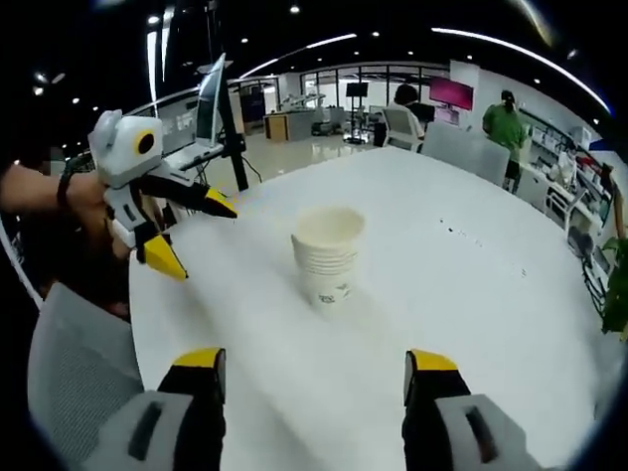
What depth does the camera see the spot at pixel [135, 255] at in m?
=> ~0.373 meters.
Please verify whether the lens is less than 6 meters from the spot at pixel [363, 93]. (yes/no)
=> Yes.
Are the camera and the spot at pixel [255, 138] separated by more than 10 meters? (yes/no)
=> No.
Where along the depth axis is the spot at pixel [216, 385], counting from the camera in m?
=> ~0.064 meters.
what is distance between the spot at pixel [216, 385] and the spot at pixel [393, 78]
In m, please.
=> ~6.013 meters.
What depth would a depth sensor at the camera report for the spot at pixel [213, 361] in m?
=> ~0.079 meters.
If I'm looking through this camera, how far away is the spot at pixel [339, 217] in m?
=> ~0.218 meters.
